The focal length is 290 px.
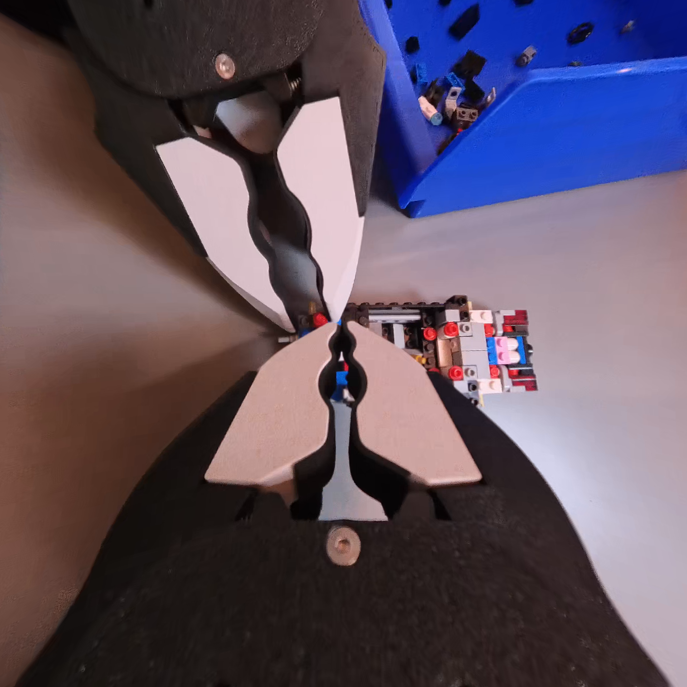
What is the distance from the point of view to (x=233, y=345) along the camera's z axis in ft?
0.544

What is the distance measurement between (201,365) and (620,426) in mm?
269

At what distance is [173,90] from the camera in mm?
91

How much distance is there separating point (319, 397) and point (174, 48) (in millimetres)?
113

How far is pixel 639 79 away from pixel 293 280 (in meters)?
0.168

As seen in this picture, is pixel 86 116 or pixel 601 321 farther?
pixel 601 321

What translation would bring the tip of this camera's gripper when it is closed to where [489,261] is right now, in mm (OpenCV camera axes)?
(101, -48, 55)

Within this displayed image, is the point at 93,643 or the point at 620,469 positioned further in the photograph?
the point at 620,469

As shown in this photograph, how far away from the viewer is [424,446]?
0.071 meters

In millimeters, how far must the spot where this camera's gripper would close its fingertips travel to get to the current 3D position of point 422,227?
103

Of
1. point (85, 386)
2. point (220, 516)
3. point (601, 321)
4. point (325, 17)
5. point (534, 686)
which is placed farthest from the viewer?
point (601, 321)

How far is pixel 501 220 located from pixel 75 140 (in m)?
0.276

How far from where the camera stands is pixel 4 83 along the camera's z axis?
0.560 ft

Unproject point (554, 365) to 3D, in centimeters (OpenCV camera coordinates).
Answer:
(14.1, 1.5, 19.3)

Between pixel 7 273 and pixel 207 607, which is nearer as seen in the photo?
pixel 207 607

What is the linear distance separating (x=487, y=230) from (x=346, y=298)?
12.7 cm

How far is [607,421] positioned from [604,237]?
0.135m

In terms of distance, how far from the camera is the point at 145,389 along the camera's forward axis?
155mm

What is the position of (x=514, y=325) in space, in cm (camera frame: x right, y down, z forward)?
(10.1, -1.1, 17.0)

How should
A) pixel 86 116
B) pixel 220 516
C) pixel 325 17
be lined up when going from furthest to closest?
1. pixel 86 116
2. pixel 325 17
3. pixel 220 516

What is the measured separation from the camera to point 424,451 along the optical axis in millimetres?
70

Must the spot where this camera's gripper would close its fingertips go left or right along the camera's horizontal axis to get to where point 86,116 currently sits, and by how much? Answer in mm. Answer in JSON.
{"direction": "left", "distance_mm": 156}

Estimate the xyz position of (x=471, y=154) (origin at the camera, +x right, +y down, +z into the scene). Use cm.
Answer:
(5.8, -8.6, 13.1)

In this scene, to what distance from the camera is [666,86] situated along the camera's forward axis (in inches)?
4.59

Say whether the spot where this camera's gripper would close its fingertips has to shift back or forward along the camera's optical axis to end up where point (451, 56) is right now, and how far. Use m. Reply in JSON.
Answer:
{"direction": "forward", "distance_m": 0.076}

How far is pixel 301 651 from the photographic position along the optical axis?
39 mm

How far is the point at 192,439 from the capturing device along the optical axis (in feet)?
0.239
